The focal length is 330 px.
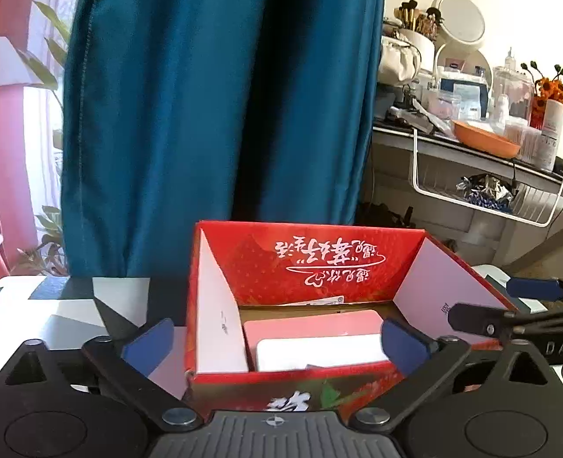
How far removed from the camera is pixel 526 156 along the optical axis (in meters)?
0.557

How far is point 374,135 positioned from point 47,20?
33.11 inches

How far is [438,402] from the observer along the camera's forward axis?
60 mm

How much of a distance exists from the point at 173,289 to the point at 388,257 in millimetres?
307

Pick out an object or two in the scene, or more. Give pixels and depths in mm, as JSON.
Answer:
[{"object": "red strawberry box", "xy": [307, 261], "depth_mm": 407}, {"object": "patterned tabletop", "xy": [62, 317], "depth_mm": 351}, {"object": "pink card", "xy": [313, 324], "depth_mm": 389}, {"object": "white card", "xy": [321, 350], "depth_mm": 308}, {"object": "teal curtain", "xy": [219, 84], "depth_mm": 359}]

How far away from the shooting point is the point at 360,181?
1.929 ft

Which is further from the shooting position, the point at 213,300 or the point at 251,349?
the point at 251,349

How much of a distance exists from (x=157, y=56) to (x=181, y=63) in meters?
0.030

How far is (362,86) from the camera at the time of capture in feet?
1.572

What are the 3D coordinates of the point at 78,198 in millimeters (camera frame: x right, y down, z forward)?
(-273, -44, 380)

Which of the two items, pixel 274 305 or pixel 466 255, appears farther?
pixel 466 255

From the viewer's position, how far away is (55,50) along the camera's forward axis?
1.987 feet

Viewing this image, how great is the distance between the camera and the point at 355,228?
406mm

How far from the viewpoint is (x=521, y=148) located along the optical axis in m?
0.562

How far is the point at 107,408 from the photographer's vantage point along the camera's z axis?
0.181ft

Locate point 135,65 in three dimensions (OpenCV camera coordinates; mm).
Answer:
(-166, -189, 318)

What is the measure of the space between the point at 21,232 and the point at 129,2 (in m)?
0.686
